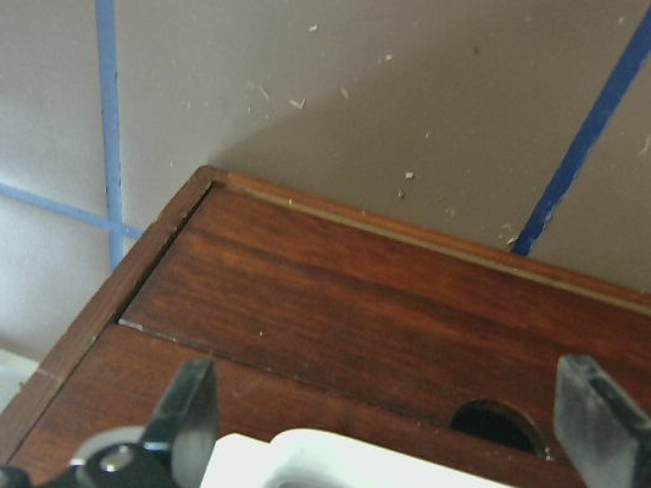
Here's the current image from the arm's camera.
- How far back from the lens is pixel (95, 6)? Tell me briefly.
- Close to 0.279 m.
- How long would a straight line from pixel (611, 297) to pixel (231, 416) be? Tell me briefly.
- About 0.205 m apart.
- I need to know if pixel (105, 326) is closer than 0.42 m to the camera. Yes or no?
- Yes.
